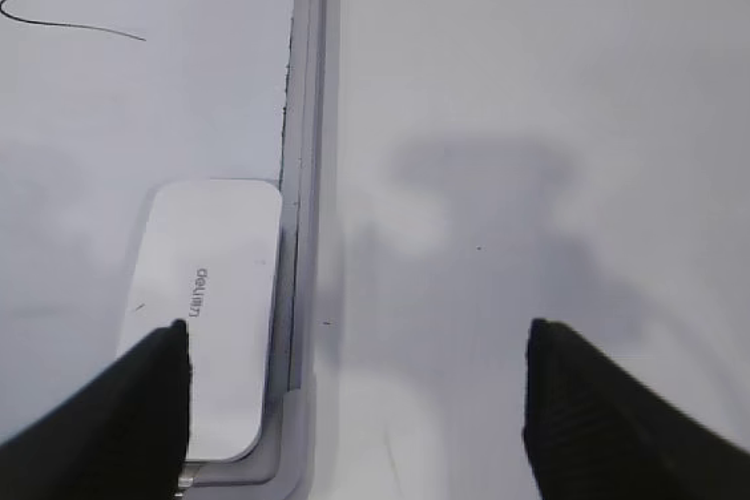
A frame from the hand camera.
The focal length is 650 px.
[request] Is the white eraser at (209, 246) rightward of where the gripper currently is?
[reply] No
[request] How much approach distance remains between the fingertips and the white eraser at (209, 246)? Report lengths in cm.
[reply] 16.6 cm
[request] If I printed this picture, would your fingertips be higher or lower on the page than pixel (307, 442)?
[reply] Higher
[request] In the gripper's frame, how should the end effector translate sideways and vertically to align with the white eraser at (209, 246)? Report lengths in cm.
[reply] Left 6.3 cm, then down 5.5 cm
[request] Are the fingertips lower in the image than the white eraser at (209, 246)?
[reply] Yes
